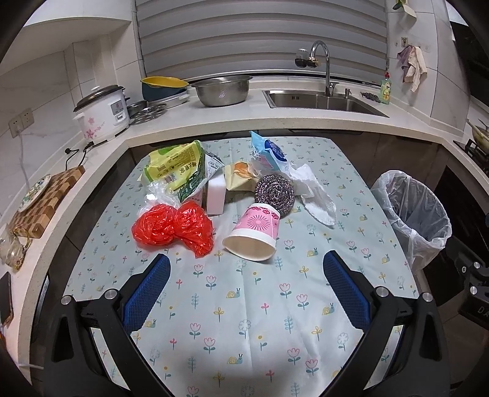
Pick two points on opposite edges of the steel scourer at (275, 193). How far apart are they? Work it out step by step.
True size ≈ 7.7 cm
Edges: (257, 183), (293, 204)
Size in pixels = √((293 - 257)² + (204 - 183)²) = 42 px
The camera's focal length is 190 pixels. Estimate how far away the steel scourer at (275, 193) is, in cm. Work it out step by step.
Distance from the camera = focal length · true size / size in pixels = 190 · 7.7 / 42 = 34.8 cm
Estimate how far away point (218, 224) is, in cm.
34.2
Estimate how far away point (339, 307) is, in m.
0.204
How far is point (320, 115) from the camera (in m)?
0.574
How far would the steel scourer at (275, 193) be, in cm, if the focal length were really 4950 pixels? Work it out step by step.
Distance from the camera = focal length · true size / size in pixels = 4950 · 7.7 / 42 = 907.5 cm
